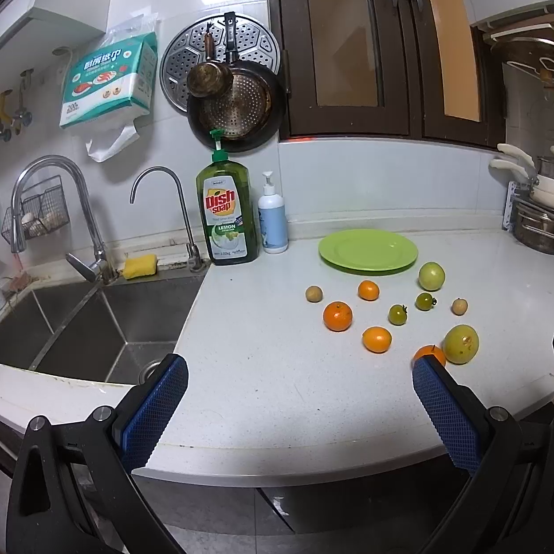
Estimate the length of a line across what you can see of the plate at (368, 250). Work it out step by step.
Real span ~ 21.7 cm
Opposite edges: (318, 252), (418, 252)
Apparent span = 418 - 318 = 100 px
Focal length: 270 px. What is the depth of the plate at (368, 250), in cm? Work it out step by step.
Depth = focal length * real span / apparent span = 270 * 21.7 / 100 = 58.6 cm
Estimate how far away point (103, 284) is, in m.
0.595
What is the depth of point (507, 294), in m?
0.415
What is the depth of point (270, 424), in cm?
25.5
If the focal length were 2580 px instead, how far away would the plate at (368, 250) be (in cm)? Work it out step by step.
Depth = focal length * real span / apparent span = 2580 * 21.7 / 100 = 559.9 cm
